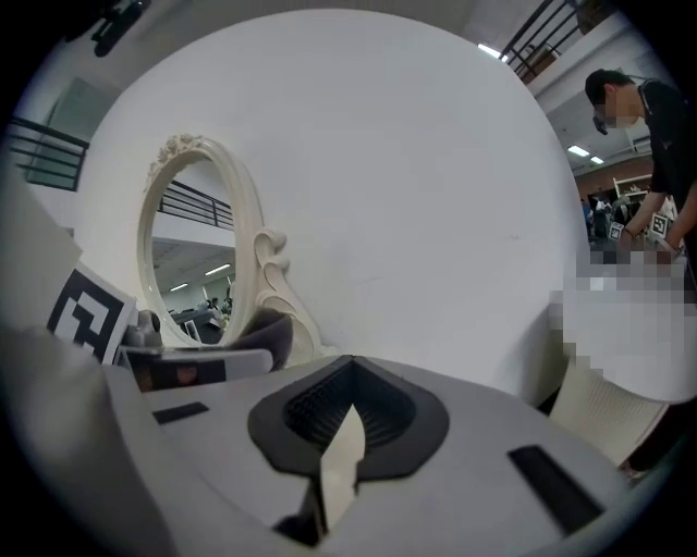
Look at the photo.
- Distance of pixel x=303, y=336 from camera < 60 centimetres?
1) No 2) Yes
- 2
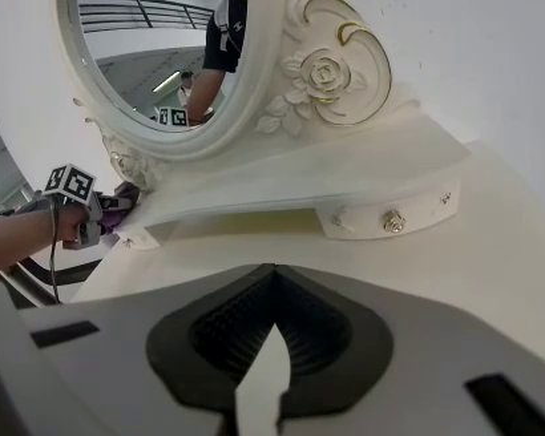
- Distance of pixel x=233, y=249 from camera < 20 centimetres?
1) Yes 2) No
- 2
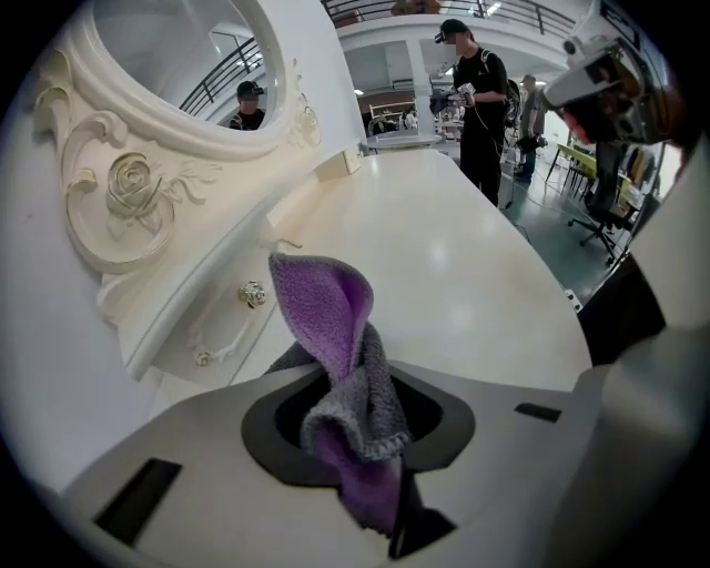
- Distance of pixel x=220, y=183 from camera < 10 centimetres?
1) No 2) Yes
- 1
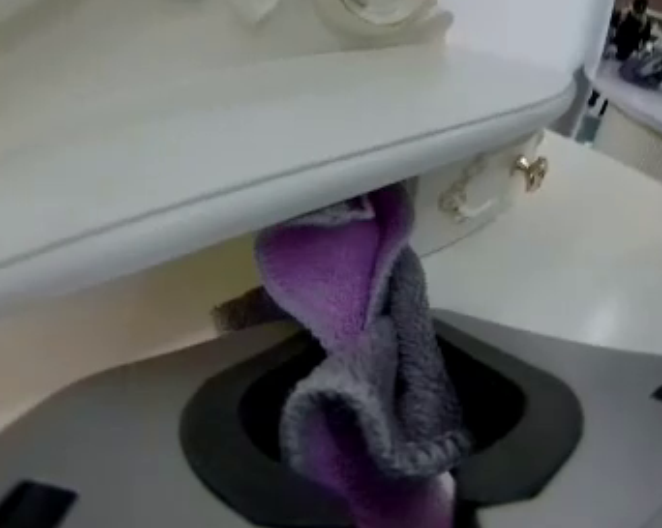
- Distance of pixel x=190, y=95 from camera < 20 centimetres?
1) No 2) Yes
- 2
